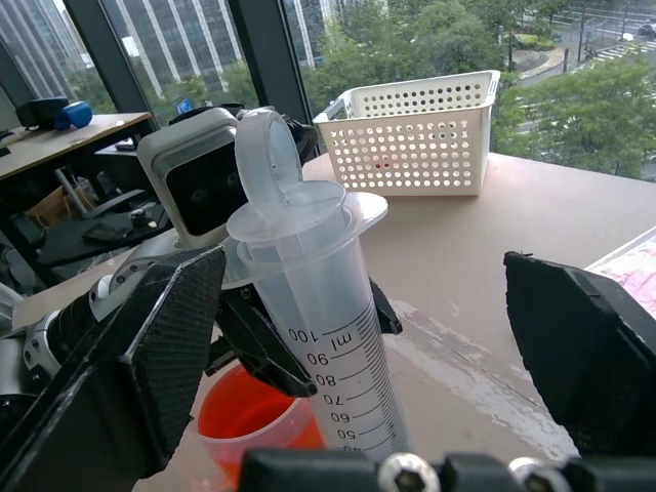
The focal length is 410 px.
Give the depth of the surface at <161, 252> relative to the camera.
10.6 inches
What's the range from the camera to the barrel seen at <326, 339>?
5.8 inches
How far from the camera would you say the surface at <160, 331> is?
2.6 inches
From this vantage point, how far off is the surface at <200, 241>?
7.7 inches
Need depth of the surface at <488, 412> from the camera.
11.5 inches
